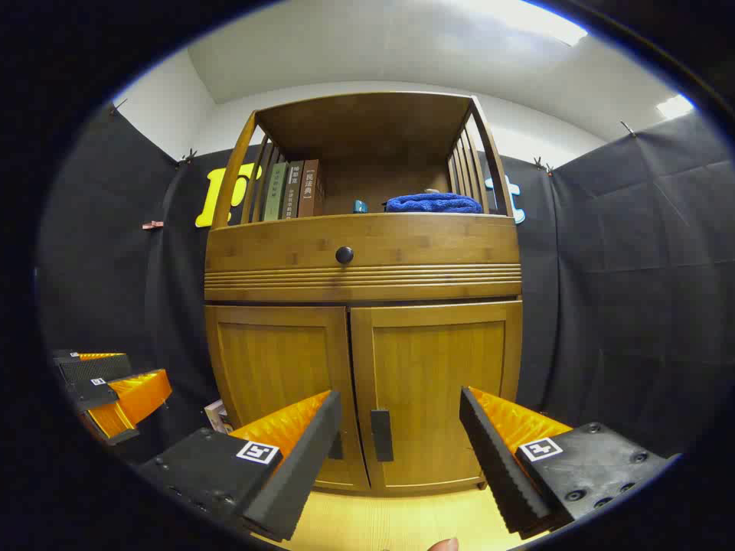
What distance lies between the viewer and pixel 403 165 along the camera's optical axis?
0.86m

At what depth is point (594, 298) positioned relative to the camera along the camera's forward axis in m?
0.62

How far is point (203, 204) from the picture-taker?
36.48 inches

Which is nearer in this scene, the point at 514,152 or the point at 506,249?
the point at 506,249

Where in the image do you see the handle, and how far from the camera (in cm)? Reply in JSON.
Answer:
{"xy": [382, 433], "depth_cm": 32.4}

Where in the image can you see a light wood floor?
(380, 520)

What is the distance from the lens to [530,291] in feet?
3.27

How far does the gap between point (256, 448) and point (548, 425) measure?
0.12 meters

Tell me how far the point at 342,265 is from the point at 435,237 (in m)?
0.15

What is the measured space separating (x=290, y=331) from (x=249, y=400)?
0.19 meters

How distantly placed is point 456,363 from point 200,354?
997 millimetres

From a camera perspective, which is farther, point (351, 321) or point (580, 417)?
point (580, 417)

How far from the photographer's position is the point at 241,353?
0.38 metres

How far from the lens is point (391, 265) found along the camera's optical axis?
0.38 metres

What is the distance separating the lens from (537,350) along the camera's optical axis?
889mm

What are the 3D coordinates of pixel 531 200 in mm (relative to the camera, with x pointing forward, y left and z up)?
(1016, -842, 461)

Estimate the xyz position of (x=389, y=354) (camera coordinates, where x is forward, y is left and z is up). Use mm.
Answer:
(354, -31, -137)

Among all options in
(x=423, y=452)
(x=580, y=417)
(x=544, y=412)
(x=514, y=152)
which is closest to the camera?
(x=423, y=452)

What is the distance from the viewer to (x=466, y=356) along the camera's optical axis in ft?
1.12
